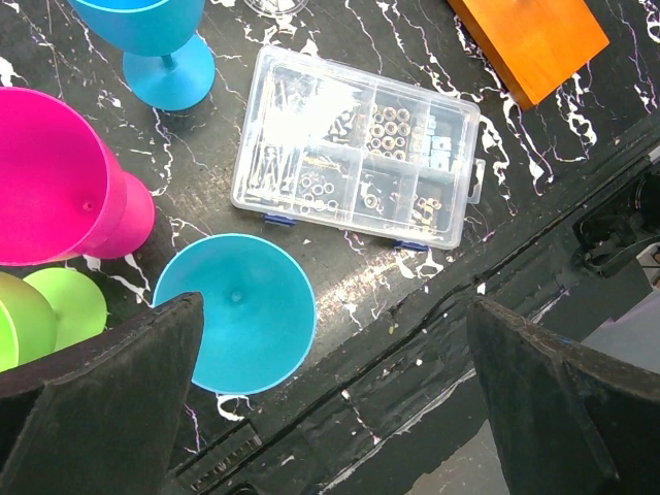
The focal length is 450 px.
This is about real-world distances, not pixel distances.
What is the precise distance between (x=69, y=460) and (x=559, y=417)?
91 millimetres

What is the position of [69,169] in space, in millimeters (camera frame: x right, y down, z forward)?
(-170, -51, 295)

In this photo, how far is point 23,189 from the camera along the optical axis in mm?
273

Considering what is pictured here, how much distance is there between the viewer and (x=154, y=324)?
0.113 meters

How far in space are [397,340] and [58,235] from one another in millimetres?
294

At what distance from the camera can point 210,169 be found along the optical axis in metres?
0.391

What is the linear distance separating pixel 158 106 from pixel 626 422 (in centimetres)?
39.4

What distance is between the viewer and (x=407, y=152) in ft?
1.264

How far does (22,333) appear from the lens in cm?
21.3

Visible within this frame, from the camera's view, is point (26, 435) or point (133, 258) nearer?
point (26, 435)

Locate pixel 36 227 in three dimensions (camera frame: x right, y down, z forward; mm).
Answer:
(-179, -12, 274)

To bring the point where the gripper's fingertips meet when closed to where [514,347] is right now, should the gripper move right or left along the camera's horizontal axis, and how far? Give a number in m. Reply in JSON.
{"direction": "right", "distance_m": 0.044}

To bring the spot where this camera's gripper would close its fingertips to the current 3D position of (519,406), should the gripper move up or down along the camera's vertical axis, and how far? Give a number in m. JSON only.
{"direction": "down", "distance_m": 0.019}

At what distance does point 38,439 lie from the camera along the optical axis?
7.0cm

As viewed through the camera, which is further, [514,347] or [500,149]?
[500,149]

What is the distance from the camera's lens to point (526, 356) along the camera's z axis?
10.2 centimetres

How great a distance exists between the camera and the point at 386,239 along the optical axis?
42.3cm

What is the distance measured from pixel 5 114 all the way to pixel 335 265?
0.264 m

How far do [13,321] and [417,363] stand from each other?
32.9 cm

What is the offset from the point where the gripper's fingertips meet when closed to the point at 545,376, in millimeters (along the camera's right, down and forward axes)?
(44, 8, -56)

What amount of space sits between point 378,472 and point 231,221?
27.0 centimetres

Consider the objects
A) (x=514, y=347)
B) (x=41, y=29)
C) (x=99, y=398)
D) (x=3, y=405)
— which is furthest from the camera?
(x=41, y=29)

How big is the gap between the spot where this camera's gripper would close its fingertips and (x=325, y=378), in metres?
0.286

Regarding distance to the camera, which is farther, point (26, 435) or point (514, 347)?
point (514, 347)

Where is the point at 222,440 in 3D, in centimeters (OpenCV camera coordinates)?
(-9.5, 17.1, 39.4)

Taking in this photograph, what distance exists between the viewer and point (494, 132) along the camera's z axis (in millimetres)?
451

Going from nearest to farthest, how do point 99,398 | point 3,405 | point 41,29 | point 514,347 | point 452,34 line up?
point 3,405 → point 99,398 → point 514,347 → point 41,29 → point 452,34
